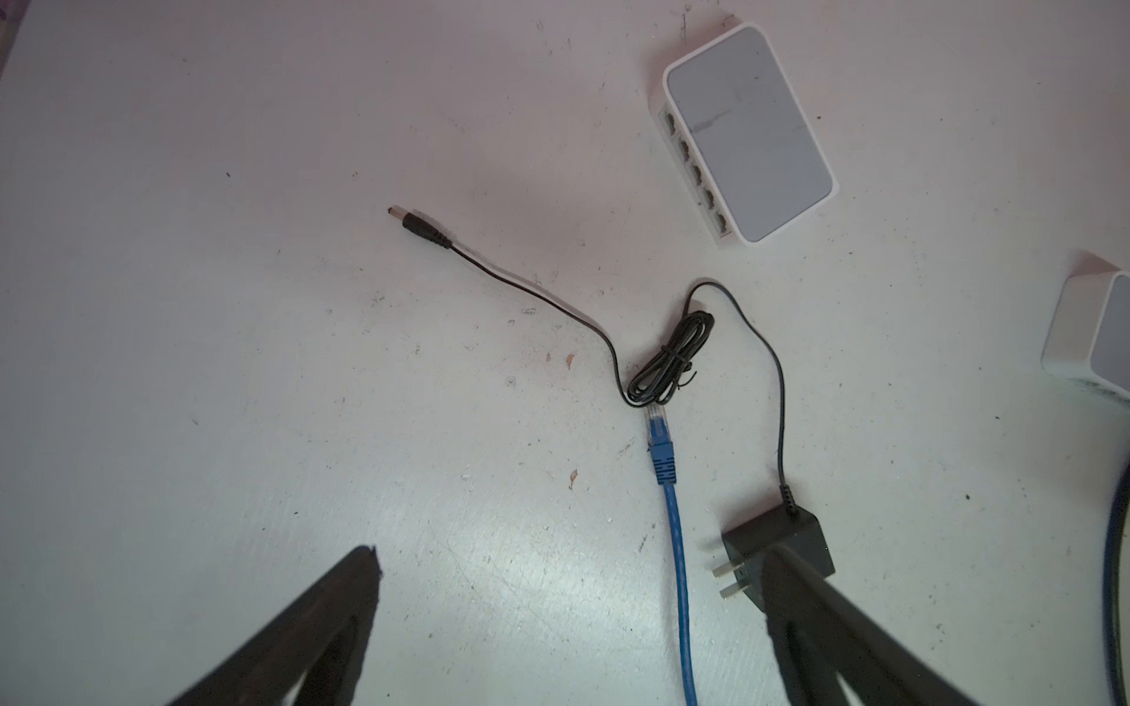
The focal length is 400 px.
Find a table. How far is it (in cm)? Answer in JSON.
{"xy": [245, 337], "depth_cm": 20.4}
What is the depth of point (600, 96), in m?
0.23
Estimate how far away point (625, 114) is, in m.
0.23
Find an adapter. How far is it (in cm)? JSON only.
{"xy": [770, 528], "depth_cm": 23.3}
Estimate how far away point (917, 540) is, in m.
0.26
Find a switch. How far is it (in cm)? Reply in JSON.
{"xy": [749, 130], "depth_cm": 22.0}
